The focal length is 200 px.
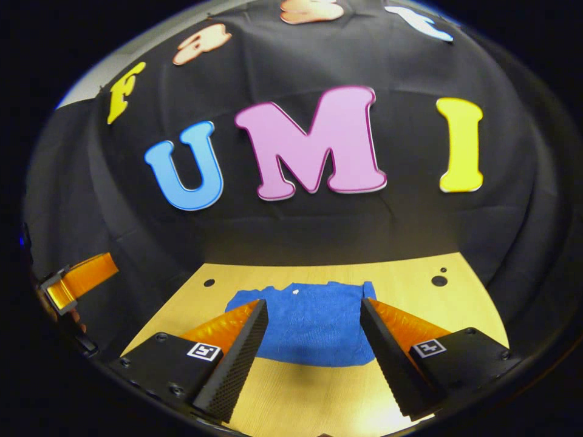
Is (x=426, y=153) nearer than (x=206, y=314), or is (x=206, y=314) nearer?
(x=426, y=153)

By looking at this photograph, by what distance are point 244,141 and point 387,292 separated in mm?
624

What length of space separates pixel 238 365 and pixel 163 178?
0.71 m

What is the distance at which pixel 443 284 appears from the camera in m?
0.42

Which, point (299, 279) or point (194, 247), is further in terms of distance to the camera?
point (194, 247)

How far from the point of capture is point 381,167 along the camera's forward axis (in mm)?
423

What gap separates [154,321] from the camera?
0.53 metres

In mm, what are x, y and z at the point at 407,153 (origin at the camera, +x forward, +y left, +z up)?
(381, -275, 180)

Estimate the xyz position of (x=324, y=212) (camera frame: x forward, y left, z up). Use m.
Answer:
(0.544, -0.093, 0.021)

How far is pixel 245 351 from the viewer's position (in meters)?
0.08

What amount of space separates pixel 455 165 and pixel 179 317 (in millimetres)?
1041

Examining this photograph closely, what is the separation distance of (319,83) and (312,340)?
2.210 feet

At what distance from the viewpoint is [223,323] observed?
0.10 m

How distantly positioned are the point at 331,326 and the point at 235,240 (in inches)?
18.83

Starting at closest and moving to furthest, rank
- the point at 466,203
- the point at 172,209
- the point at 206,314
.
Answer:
the point at 466,203
the point at 206,314
the point at 172,209

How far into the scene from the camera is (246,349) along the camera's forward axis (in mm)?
81

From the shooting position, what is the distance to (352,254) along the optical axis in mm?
624

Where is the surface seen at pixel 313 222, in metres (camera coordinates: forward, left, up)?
(0.578, -0.064, -0.013)

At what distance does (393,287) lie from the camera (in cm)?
49.1

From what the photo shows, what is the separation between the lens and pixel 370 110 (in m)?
0.34

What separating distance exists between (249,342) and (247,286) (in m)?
0.63

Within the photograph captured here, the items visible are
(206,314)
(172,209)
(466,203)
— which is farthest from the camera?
(172,209)
